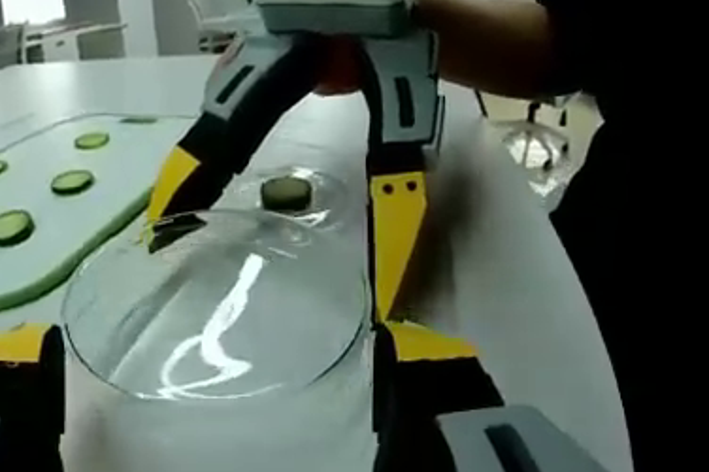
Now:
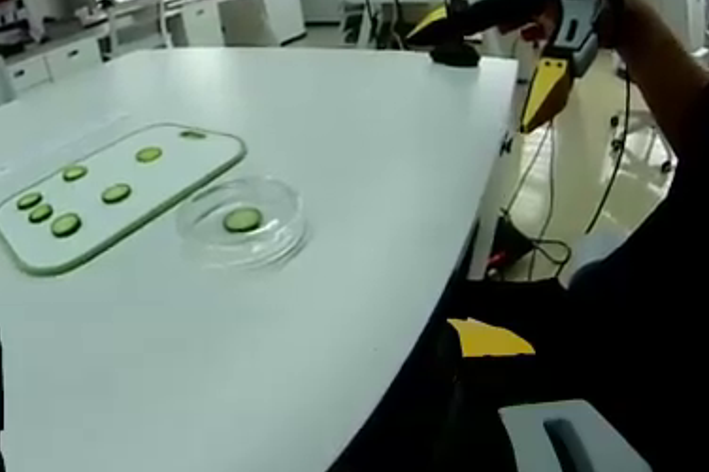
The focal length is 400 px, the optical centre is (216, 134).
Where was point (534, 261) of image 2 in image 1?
hidden
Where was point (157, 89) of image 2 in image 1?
[56, 92]
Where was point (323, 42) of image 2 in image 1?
hidden
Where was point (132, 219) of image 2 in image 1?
[119, 208]
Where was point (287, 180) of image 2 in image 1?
[297, 149]
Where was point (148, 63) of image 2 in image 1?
[30, 75]
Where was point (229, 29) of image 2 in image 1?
hidden
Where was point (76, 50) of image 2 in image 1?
out of view
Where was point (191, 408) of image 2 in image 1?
hidden
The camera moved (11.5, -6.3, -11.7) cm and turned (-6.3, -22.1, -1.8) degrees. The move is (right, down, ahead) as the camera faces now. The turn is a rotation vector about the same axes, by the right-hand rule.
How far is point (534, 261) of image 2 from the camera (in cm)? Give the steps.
Match in image 1: hidden, so can't triangulate
Estimated depth ≈ 101.8 cm
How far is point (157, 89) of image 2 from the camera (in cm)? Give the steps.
Match in image 1: (56, 92)
Lens distortion: too large to triangulate
Estimated depth ≈ 83.8 cm
